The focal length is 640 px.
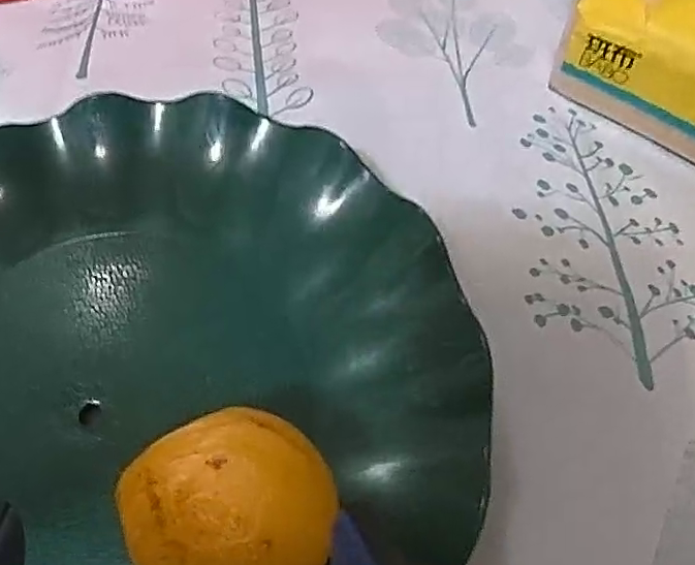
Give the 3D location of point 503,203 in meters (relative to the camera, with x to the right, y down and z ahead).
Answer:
(0.062, -0.031, 0.242)

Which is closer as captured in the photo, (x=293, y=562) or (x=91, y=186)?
(x=293, y=562)

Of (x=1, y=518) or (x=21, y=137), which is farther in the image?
(x=21, y=137)

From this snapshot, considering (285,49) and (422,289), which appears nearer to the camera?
(422,289)

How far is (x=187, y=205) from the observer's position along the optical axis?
8.69 inches

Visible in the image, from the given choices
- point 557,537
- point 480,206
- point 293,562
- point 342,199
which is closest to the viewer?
point 293,562

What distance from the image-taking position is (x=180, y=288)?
20.7 cm

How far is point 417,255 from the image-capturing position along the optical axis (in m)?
0.20

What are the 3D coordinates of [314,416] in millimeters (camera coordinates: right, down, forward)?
(-9, 40, 188)

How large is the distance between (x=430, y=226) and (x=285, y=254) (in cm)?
5.0

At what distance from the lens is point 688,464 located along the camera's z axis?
0.640 feet

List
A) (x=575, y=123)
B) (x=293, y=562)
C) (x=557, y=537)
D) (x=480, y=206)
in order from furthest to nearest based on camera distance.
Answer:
(x=575, y=123) > (x=480, y=206) > (x=557, y=537) > (x=293, y=562)

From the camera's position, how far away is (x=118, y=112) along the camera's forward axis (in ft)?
0.73

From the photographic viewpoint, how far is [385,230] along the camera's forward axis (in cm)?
20.4

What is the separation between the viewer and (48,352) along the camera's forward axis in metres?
0.19

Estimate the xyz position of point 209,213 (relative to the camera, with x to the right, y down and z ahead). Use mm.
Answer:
(-49, -25, 220)

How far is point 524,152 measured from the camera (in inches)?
10.07

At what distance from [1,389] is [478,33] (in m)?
0.27

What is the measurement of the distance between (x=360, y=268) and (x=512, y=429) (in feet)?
0.23

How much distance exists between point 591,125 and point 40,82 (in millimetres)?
257

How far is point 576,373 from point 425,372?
0.06 metres

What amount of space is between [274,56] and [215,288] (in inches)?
5.03

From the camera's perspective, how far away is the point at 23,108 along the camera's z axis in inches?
10.12
